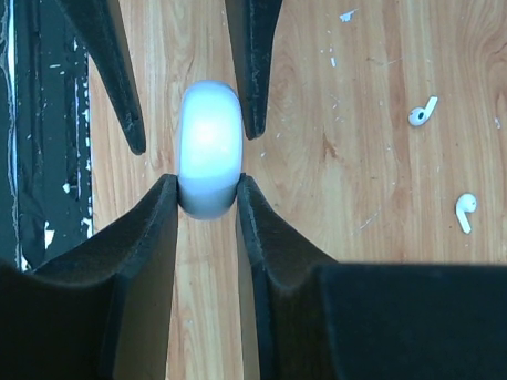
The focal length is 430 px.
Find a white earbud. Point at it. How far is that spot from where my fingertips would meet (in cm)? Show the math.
Where the fingertips would meet: at (208, 186), depth: about 14.9 cm
White earbud: at (467, 204), depth: about 35.9 cm
Ahead = object depth - fingertip depth = 35.9 - 14.9 = 21.0 cm
Right of the fingertips: about 20.9 cm
Down from the fingertips: about 4.3 cm
Distance = sqrt(ahead^2 + right^2 + down^2) = sqrt(21.0^2 + 20.9^2 + 4.3^2) = 29.9 cm
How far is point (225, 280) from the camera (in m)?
0.362
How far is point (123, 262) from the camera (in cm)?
7.7
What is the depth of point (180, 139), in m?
0.137
